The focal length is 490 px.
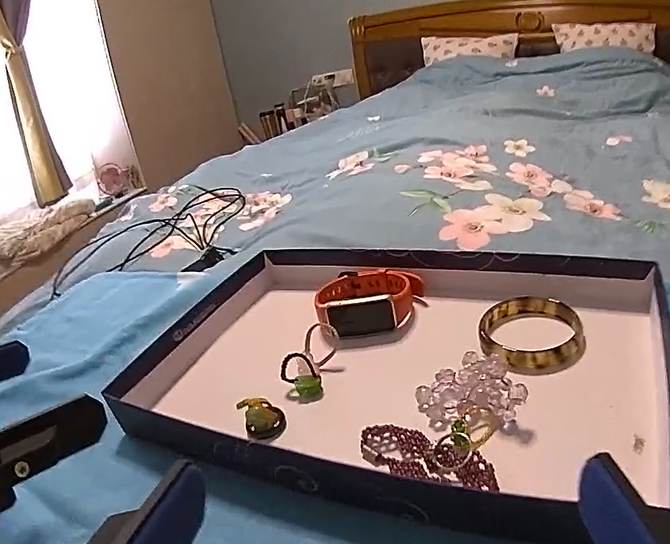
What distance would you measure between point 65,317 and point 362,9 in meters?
2.345

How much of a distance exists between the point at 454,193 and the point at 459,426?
0.468 metres

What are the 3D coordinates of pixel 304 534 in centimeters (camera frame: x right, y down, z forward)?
(-1.5, 11.0, 18.6)

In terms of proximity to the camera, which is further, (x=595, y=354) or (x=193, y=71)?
(x=193, y=71)

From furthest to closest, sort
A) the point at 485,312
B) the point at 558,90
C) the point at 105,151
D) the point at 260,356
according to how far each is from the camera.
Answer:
the point at 105,151 > the point at 558,90 > the point at 260,356 > the point at 485,312

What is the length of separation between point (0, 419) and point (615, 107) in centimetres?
164.5

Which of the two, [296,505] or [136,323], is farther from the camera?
[136,323]

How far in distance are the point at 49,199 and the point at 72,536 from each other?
2.556m

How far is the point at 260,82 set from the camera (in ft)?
9.228

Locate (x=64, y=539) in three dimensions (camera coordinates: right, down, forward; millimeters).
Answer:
(-150, 135, 202)

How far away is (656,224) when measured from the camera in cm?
52.8

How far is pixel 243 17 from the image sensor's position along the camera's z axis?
264.7 centimetres

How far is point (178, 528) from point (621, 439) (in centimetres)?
19.0

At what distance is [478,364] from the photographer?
24.5 cm

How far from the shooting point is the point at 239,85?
9.514 feet

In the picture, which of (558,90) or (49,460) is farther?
(558,90)

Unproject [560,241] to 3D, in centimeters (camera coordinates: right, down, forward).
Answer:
(24.9, -3.9, 50.3)

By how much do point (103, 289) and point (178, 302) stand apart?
164 millimetres

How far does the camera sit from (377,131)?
111.5 cm

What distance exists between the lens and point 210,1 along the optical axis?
105.69 inches

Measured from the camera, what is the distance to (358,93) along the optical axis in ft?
8.238

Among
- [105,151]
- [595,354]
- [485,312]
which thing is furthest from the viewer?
[105,151]

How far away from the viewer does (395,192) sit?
0.663m
